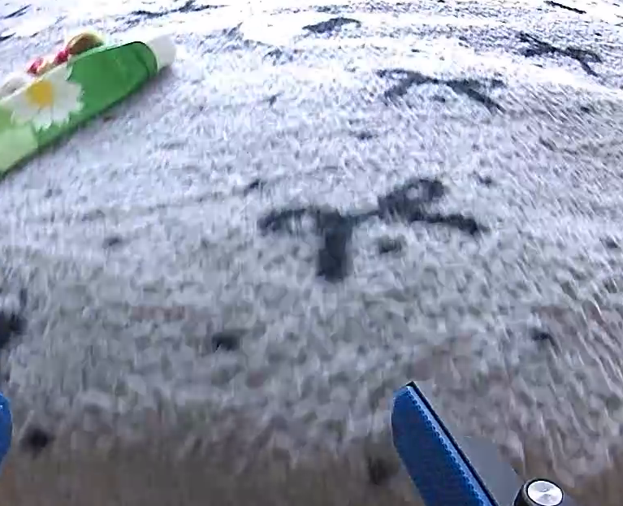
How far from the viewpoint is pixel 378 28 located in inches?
14.23

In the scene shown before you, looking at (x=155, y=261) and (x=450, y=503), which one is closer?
(x=450, y=503)

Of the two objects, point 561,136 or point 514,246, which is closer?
point 514,246

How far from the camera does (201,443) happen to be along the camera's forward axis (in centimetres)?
13.8

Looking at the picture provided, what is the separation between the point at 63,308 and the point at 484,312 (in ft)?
0.479

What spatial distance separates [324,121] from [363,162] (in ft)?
0.138

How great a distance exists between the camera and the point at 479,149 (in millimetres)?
233

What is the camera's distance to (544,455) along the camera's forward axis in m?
0.131

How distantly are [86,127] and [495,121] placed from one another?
0.233 m

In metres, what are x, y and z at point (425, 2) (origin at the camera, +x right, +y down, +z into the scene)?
(0.115, -0.226, 0.413)

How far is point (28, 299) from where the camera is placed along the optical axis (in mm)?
163

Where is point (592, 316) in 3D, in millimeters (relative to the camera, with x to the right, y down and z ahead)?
(103, 22, 158)

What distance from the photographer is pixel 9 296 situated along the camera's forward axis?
16.4 cm

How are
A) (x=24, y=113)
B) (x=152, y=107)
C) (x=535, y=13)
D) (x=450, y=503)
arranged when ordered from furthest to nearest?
1. (x=535, y=13)
2. (x=152, y=107)
3. (x=24, y=113)
4. (x=450, y=503)

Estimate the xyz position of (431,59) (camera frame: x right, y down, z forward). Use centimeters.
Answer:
(8.7, -12.9, 31.7)

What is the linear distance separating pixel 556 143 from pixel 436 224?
4.46 inches

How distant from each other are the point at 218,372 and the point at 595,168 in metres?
0.211

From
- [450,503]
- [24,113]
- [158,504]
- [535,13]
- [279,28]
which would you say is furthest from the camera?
[535,13]

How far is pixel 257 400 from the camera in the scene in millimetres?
144

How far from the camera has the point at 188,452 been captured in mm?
137

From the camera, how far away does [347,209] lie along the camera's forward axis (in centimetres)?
19.7

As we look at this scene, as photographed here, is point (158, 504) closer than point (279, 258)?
Yes

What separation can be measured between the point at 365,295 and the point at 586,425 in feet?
0.287
